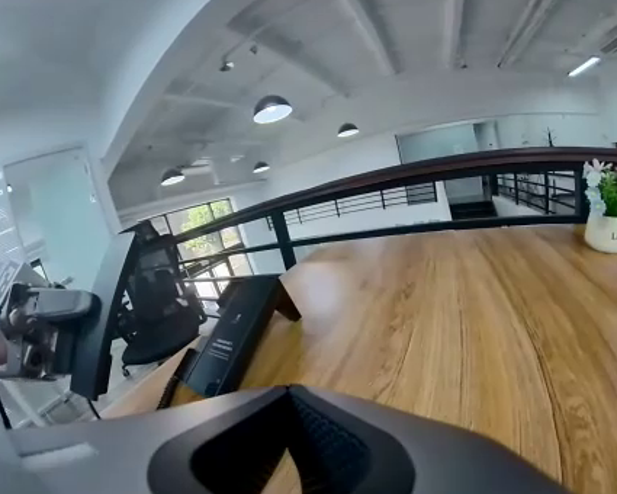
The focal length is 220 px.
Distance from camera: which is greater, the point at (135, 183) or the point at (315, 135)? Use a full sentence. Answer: Measured from the camera, the farther of the point at (135, 183) and the point at (315, 135) is the point at (315, 135).
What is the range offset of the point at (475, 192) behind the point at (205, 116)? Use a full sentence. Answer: The depth of the point at (475, 192) exceeds that of the point at (205, 116) by 2.6ft.
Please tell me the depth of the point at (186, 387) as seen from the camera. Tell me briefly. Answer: The point at (186, 387) sits 0.8ft from the camera.
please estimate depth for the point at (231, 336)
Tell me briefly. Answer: The point at (231, 336) appears at a camera distance of 0.9ft.
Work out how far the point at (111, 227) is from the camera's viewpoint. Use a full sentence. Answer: The point at (111, 227) has a depth from the camera of 5.7ft.
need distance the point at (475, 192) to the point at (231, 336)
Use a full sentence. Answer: The 3D distance between the point at (475, 192) and the point at (231, 336) comes to 19.7ft.
